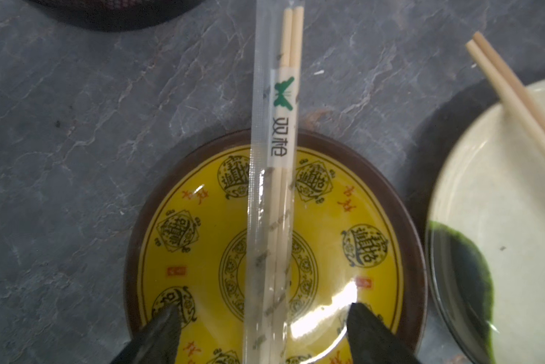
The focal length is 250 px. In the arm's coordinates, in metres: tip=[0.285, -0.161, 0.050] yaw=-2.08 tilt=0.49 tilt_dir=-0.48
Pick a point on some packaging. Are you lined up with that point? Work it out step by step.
Packaging: pixel (273, 274)
Spot straight below the gripper: (263, 289)
Error right in the image ≈ 0.004 m
Error up in the image ≈ 0.007 m
Image right, in the arm's axes = (cos(yaw), sin(yaw)) = (cos(-2.08), sin(-2.08)) = (-0.487, -0.873)
Image up, in the arm's axes = (-sin(yaw), cos(yaw)) = (0.873, -0.487)
Move = error right × image right + error up × image up = 0.004 × (-0.487, -0.873) + 0.007 × (0.873, -0.487) = (0.004, -0.007) m
Goal = tip + move = (0.285, -0.161) + (0.004, -0.007) = (0.289, -0.168) m
Distance to move = √(0.004² + (-0.007)²) = 0.008 m
Lined up (within 0.02 m)? 0.008 < 0.02, so yes
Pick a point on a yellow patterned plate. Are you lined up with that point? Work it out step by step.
Yellow patterned plate: pixel (356, 247)
Spot straight below the gripper: (263, 289)
Error right in the image ≈ 0.050 m
Error up in the image ≈ 0.014 m
Image right, in the arm's axes = (cos(yaw), sin(yaw)) = (cos(-2.08), sin(-2.08)) = (-0.487, -0.873)
Image up, in the arm's axes = (-sin(yaw), cos(yaw)) = (0.873, -0.487)
Move = error right × image right + error up × image up = 0.050 × (-0.487, -0.873) + 0.014 × (0.873, -0.487) = (-0.012, -0.050) m
Goal = tip + move = (0.285, -0.161) + (-0.012, -0.050) = (0.273, -0.211) m
Distance to move = √((-0.012)² + (-0.050)²) = 0.051 m
Lined up (within 0.02 m)? 0.051 ≥ 0.02, so no
